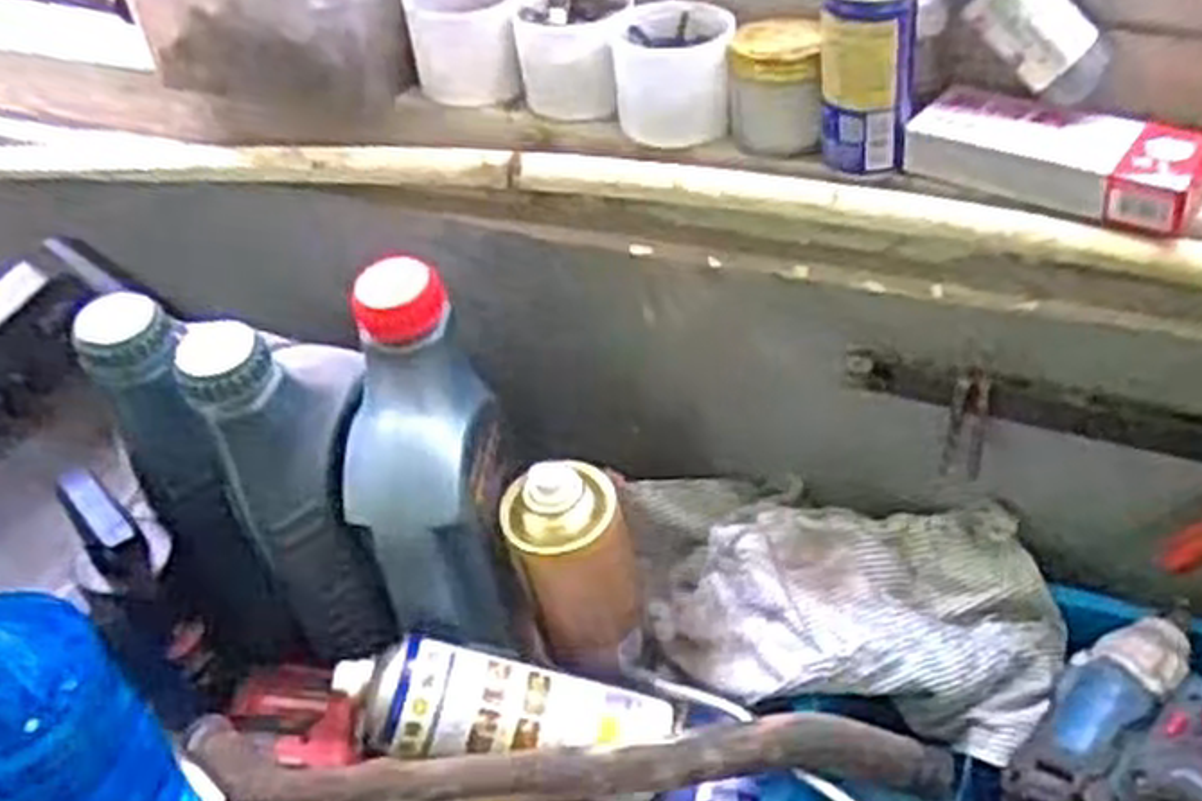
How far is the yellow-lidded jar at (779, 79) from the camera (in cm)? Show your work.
Opposite edges: (773, 17), (773, 156)
Physical size ≈ 7.1 cm
Apparent size = 156 - 17 = 139 px
Focal length ≈ 1360 px
Depth = focal length × physical size / apparent size = 1360 × 7.1 / 139 = 69.5 cm
